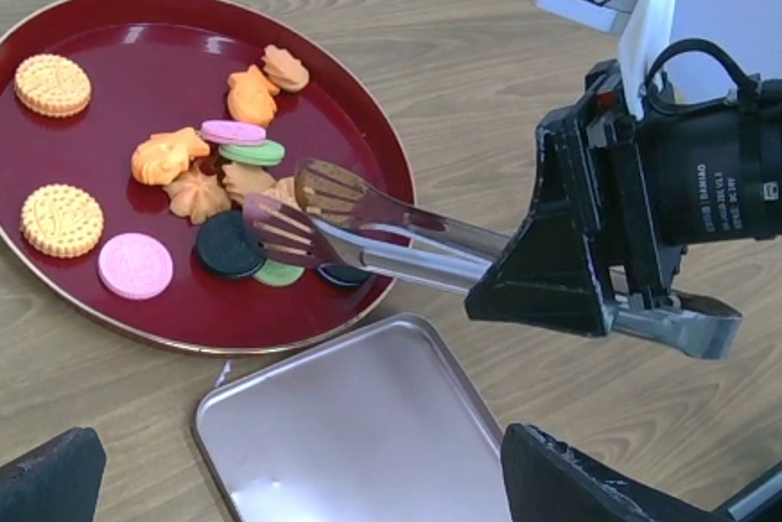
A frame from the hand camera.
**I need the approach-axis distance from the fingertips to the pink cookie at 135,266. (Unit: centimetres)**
23.2 centimetres

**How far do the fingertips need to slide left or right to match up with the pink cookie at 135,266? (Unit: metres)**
Left: 0.101 metres

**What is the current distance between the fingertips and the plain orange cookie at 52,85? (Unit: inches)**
15.7 inches

